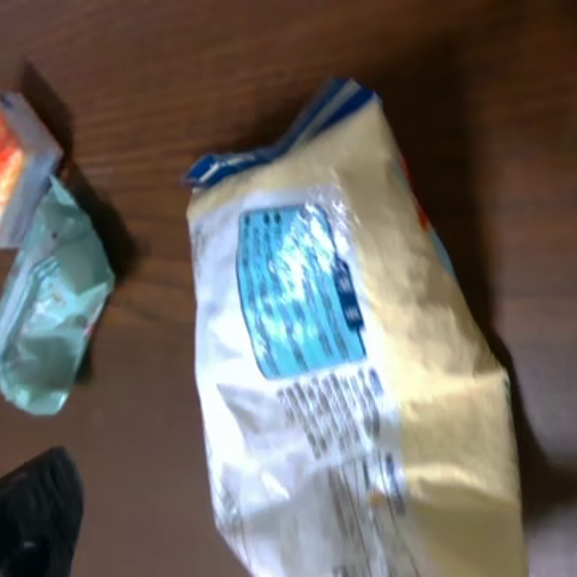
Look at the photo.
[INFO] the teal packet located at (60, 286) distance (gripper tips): 0.201 m.
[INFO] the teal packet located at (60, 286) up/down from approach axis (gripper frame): Down: 0.031 m.
